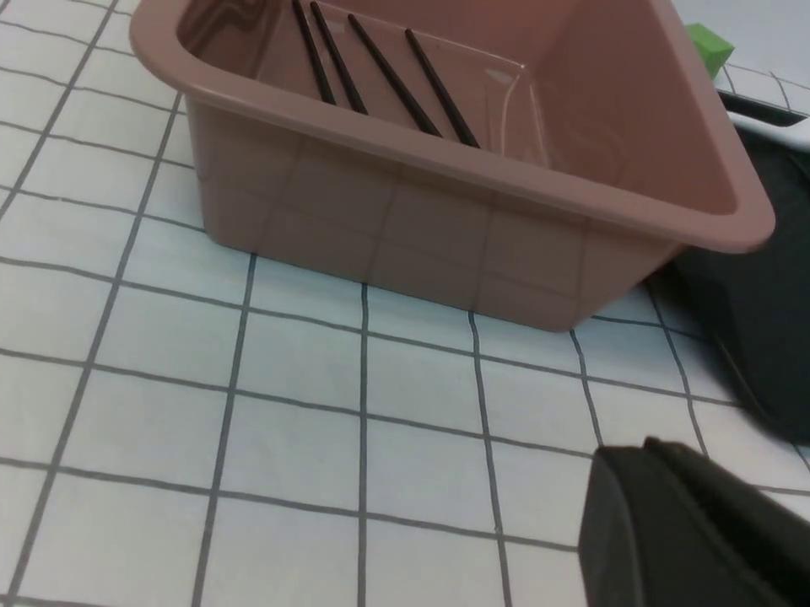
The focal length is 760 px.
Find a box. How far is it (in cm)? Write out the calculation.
Position in the image: (441, 220)
Edges: (195, 165), (752, 165)
Size in pixels = 752 - 195 = 557 px
Real size ≈ 20.3 cm
Distance = focal length * real size / size in pixels = 760 * 20.3 / 557 = 27.7 cm
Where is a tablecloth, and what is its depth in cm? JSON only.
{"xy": [54, 336], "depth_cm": 25.5}
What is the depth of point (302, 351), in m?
0.279
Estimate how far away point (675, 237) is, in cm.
24.5
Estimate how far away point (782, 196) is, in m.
0.448
